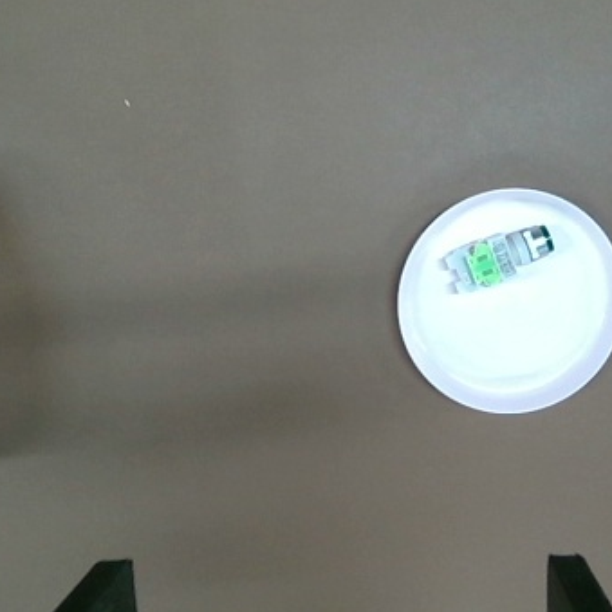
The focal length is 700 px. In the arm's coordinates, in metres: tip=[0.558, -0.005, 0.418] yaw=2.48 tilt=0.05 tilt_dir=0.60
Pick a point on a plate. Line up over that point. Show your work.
Plate: at (511, 358)
Going straight down, the gripper lands at: (377, 306)
Offset right in the picture ≈ 0.113 m
Offset up in the picture ≈ -0.045 m
Picture right, in the arm's axes = (cos(yaw), sin(yaw)) = (cos(2.48), sin(2.48)) = (-0.789, 0.614)
Picture up, in the arm's axes = (-sin(yaw), cos(yaw)) = (-0.614, -0.789)
Move = offset right · picture right + offset up · picture up = 0.113 · (-0.789, 0.614) + (-0.045) · (-0.614, -0.789) = (-0.062, 0.105) m
Goal = tip + move = (0.558, -0.005) + (-0.062, 0.105) = (0.496, 0.100) m
Distance to move = √((-0.062)² + 0.105²) = 0.122 m
Lined up before the move (within 0.02 m)? 0.122 ≥ 0.02, so no
